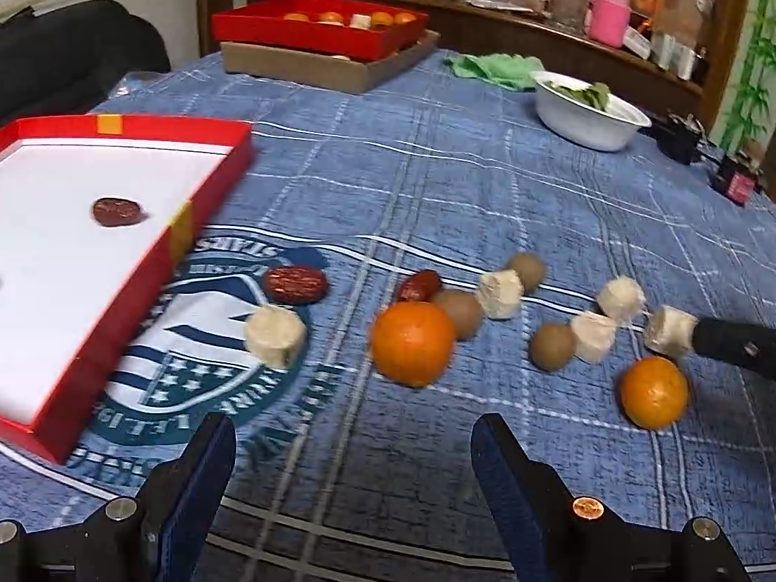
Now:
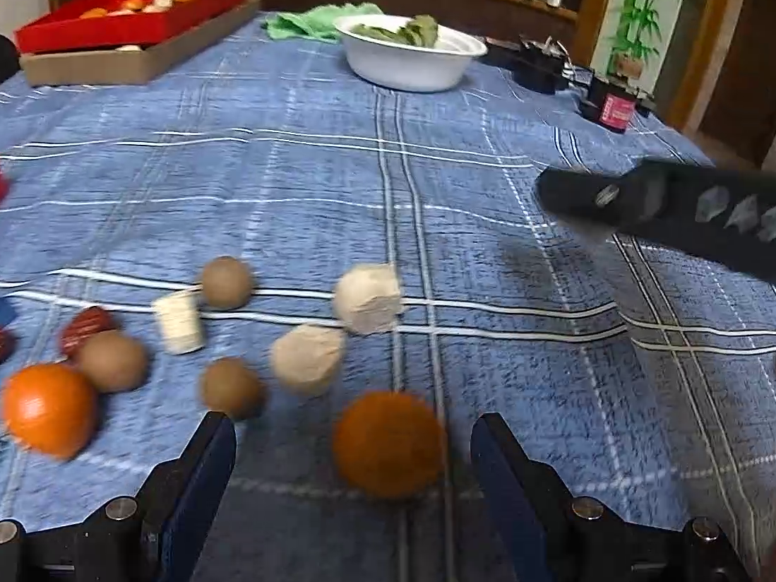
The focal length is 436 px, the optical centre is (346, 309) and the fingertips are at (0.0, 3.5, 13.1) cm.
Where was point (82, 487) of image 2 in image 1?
[434, 411]
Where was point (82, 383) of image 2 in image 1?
[452, 324]
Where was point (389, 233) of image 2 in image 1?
[611, 260]
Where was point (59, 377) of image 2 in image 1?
[443, 314]
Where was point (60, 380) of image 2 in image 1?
[444, 317]
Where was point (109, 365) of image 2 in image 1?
[465, 317]
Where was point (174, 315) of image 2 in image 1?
[507, 286]
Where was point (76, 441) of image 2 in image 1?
[442, 370]
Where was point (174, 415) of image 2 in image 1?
[502, 363]
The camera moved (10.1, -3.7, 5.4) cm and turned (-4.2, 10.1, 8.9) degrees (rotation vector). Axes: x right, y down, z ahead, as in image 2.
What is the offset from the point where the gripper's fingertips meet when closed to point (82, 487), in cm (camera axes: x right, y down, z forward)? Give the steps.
Match in image 1: (434, 411)
Lens distortion: too large to triangulate
Depth by eye ≈ 12.2 cm
Right of the camera ≈ -9.1 cm
Down from the camera ≈ 6.1 cm
Offset = (right, down, depth) − fingertips = (-9.1, 6.1, 12.2) − (0.0, 3.5, 13.1) = (-9.1, 2.6, -0.9) cm
If I closed now, would that point be between the fingertips? no
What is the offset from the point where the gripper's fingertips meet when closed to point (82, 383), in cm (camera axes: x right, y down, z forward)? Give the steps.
Match in image 1: (452, 324)
Lens distortion: too large to triangulate
Depth by eye ≈ 12.8 cm
Right of the camera ≈ -9.0 cm
Down from the camera ≈ 2.5 cm
Offset = (right, down, depth) − fingertips = (-9.0, 2.5, 12.8) − (0.0, 3.5, 13.1) = (-9.0, -1.0, -0.3) cm
If I closed now, would that point be between the fingertips? no
